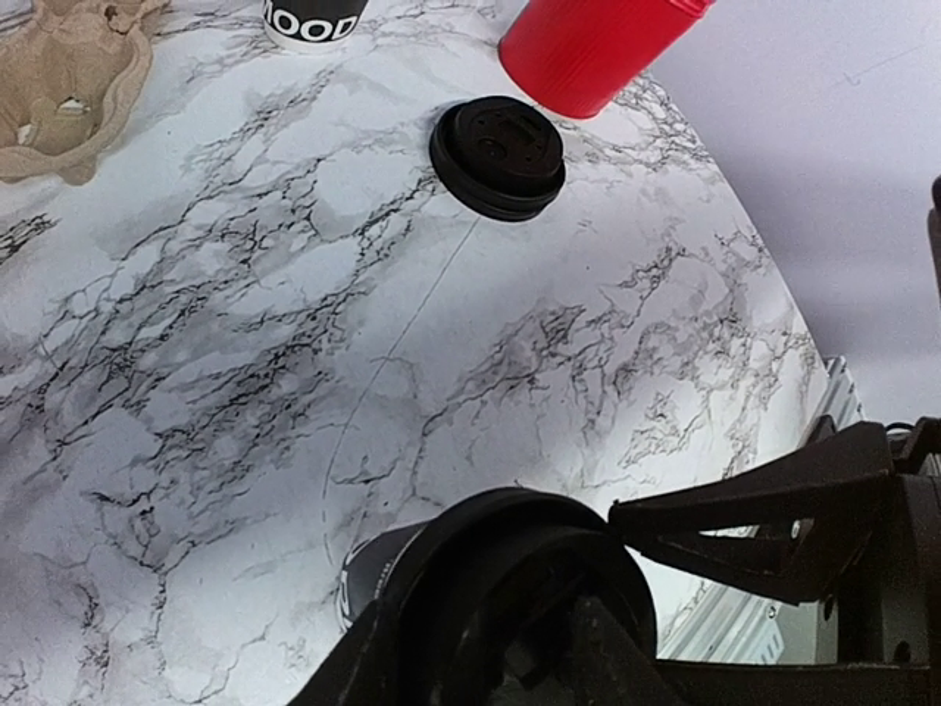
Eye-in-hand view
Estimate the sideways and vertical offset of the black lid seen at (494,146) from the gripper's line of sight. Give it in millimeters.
Aiming the tool tip at the black lid seen at (494,146) without moving forward requires 7 mm right and 89 mm up.
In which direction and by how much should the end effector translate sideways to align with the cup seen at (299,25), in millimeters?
To be in line with the cup seen at (299,25), the fingertips should slide 112 mm left.
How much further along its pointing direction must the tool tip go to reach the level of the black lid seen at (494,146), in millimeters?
The remaining forward travel before the fingers are even with the black lid seen at (494,146) is 246 mm.
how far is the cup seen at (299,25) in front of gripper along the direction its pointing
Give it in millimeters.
The approach depth from the fingertips to the cup seen at (299,25) is about 243 mm.
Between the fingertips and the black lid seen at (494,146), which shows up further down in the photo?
The fingertips are further down in the photo.
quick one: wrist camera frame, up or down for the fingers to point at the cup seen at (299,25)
In the camera picture, the jaws need to travel toward the cup seen at (299,25) by going up.
